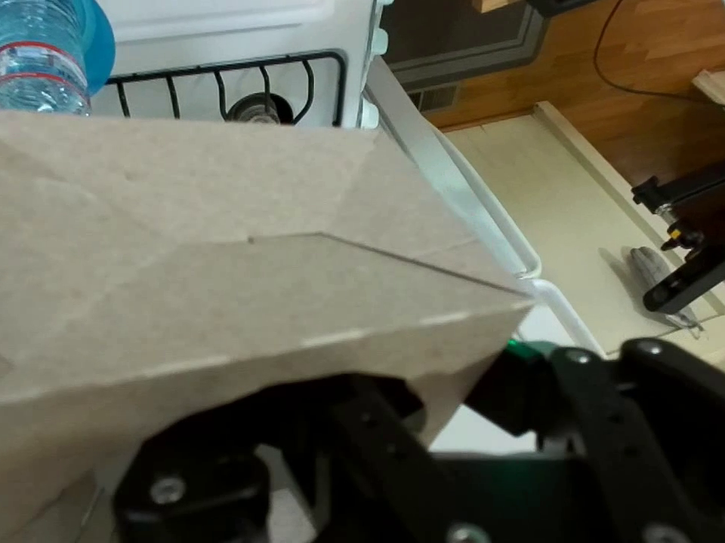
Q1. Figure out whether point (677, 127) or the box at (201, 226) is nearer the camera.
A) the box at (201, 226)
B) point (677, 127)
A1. A) the box at (201, 226)

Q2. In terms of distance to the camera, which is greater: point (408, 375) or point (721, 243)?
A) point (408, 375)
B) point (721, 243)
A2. B) point (721, 243)

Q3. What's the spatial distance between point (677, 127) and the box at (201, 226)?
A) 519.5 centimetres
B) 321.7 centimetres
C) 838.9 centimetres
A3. B) 321.7 centimetres

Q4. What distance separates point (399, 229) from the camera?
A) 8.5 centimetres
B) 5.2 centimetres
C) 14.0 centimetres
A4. C) 14.0 centimetres

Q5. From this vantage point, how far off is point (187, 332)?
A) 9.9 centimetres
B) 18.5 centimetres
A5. A) 9.9 centimetres

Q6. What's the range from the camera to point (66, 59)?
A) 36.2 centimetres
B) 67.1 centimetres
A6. A) 36.2 centimetres

